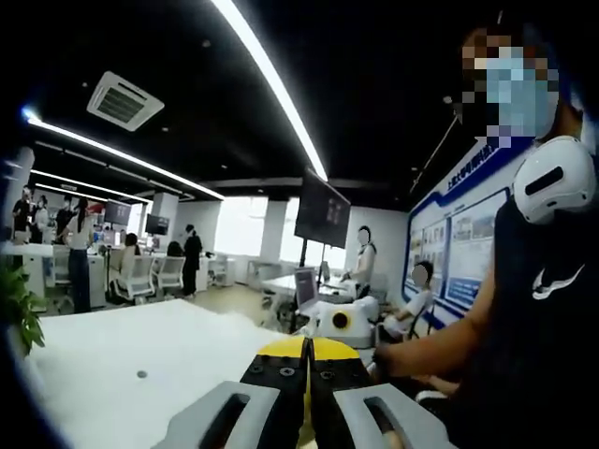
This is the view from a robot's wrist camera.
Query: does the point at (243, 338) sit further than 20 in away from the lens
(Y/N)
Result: Y.
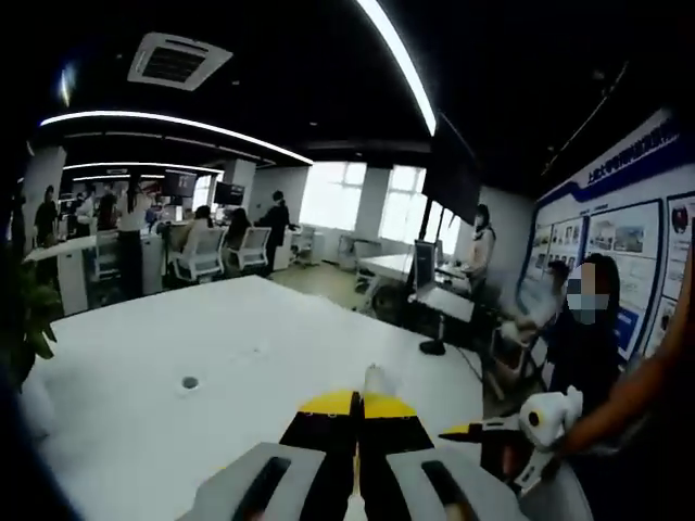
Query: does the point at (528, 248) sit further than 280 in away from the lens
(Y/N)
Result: N.
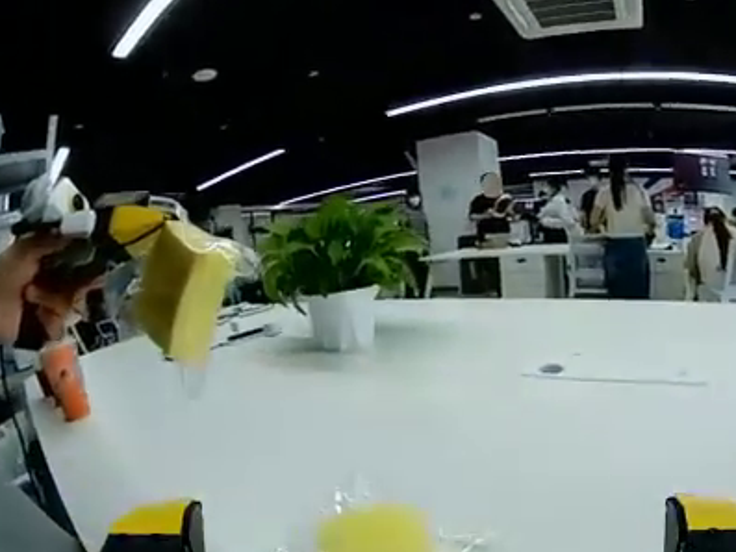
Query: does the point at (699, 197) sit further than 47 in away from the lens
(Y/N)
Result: Y.
